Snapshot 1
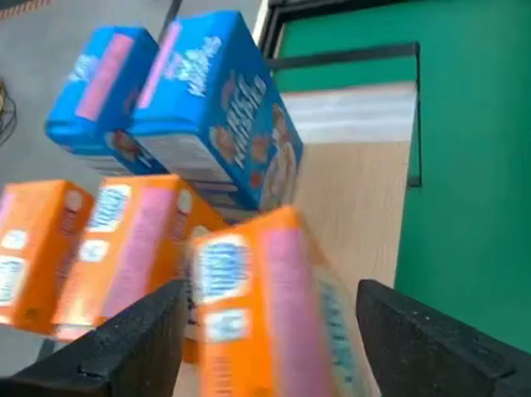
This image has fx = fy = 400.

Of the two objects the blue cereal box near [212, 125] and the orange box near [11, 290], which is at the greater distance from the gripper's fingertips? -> the orange box
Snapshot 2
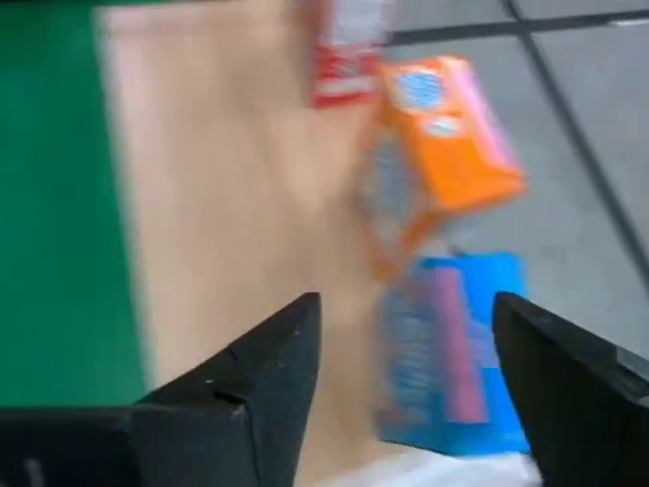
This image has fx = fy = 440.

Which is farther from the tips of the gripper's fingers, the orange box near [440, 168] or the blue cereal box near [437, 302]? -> the orange box
